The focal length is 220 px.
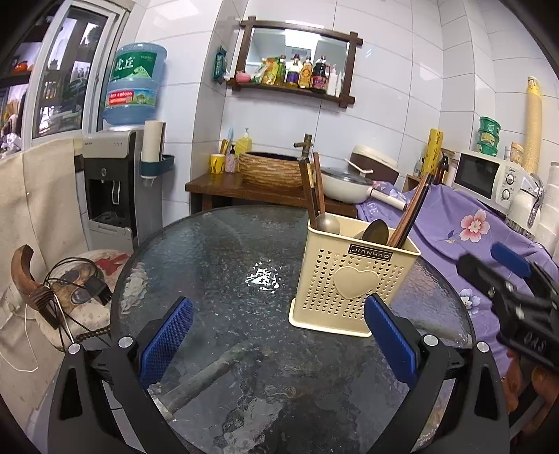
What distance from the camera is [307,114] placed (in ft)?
3.780

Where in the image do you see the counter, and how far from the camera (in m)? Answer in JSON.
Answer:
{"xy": [217, 251], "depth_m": 0.447}

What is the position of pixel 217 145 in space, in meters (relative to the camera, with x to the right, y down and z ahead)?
(-0.385, -0.564, 1.221)

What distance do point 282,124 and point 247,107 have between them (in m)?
0.243

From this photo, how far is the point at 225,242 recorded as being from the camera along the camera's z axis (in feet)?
1.596

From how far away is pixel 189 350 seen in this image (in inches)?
8.94

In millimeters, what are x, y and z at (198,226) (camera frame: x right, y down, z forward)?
(-212, -23, 539)

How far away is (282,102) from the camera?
112.6 cm

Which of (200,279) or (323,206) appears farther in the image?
(200,279)

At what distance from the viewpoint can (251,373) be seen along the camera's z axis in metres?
0.217

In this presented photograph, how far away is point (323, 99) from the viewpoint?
3.625 feet

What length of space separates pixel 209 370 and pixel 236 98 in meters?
1.371

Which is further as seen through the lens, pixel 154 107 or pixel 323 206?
pixel 154 107

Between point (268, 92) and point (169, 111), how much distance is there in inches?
24.11

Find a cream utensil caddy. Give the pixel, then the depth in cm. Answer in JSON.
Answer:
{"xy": [349, 279], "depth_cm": 24.4}

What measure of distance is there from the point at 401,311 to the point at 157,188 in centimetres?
107.8

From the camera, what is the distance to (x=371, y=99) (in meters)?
1.077

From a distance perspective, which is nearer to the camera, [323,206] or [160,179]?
[323,206]

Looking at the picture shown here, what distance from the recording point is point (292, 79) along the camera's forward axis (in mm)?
985
